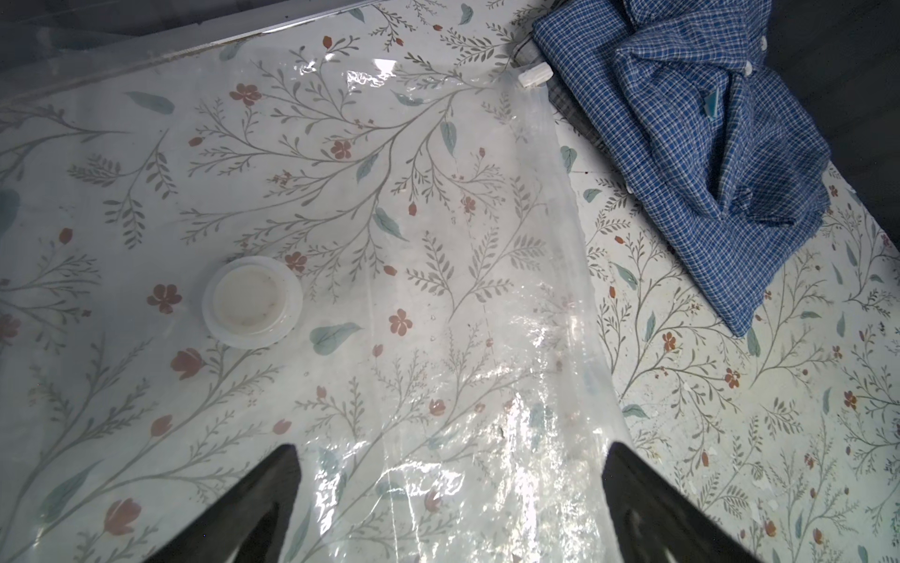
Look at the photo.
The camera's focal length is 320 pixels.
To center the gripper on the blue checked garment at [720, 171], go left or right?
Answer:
Right
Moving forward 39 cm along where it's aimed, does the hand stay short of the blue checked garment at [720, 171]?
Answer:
No
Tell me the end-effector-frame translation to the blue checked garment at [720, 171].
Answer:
Right by 24.4 cm, up by 4.2 cm, forward by 23.2 cm
